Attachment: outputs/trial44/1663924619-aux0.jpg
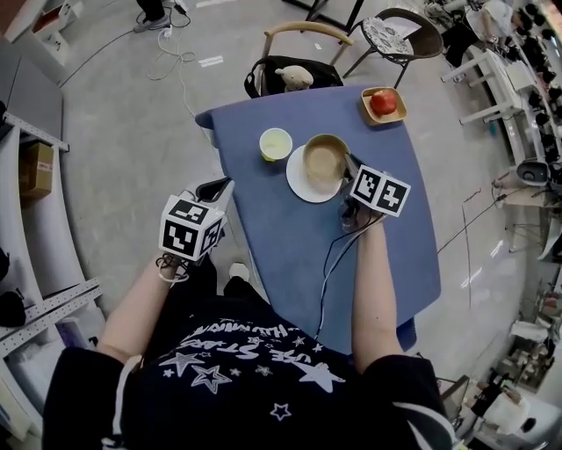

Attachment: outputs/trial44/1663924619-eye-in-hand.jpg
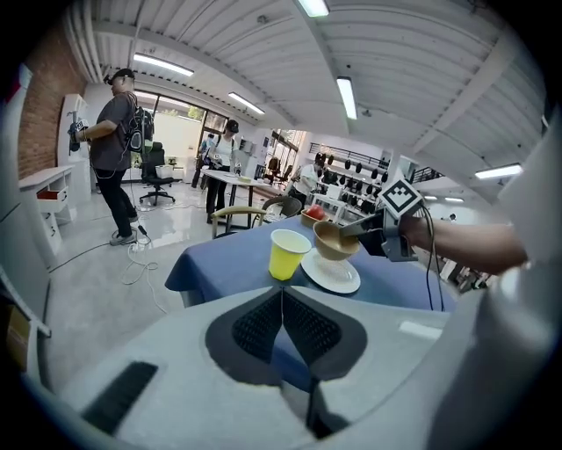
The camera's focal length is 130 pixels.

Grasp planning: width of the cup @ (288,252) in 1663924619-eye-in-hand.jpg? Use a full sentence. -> From the image, the width of the cup @ (288,252) in 1663924619-eye-in-hand.jpg is estimated at 0.056 m.
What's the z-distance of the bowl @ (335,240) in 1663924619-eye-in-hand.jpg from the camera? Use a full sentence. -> In camera coordinates, the bowl @ (335,240) in 1663924619-eye-in-hand.jpg has a depth of 0.317 m.
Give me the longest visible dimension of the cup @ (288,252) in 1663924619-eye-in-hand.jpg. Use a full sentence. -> The span of the cup @ (288,252) in 1663924619-eye-in-hand.jpg along its longest direction is 0.093 m.
